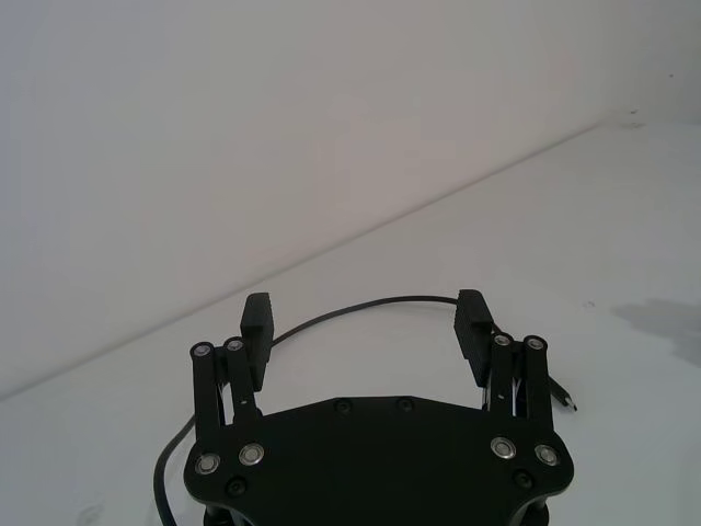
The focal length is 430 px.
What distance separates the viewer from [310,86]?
45.8 centimetres

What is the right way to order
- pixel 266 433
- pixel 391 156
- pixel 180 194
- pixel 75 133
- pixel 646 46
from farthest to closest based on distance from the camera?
pixel 646 46 > pixel 391 156 > pixel 180 194 > pixel 75 133 > pixel 266 433

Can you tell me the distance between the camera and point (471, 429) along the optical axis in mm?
103

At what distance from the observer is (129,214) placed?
1.332 ft

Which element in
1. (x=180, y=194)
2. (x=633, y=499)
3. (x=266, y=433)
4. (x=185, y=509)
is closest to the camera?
(x=266, y=433)

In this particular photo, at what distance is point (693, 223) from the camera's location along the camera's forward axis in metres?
0.437

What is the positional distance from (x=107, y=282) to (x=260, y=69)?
0.256m

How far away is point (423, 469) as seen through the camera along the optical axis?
9.3cm

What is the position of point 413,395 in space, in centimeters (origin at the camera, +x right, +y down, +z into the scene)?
(4.5, 9.2, 30.3)

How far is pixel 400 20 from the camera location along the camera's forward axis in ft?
1.597

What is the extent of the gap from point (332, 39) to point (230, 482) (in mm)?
459

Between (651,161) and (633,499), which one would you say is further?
(651,161)

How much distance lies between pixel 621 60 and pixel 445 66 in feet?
1.272

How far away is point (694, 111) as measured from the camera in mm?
898

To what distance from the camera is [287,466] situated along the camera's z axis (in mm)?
95

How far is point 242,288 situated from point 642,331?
1.263ft

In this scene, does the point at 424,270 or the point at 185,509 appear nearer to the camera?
the point at 185,509

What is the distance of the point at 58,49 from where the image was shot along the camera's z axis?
0.339 metres

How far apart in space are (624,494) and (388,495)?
0.200 metres

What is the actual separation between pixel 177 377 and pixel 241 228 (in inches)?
6.54

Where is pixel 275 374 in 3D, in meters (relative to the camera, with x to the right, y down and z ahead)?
(-0.062, 0.092, 0.364)

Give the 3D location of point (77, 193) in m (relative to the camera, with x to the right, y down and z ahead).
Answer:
(-0.241, -0.063, 0.378)

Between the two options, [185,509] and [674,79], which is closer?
[185,509]
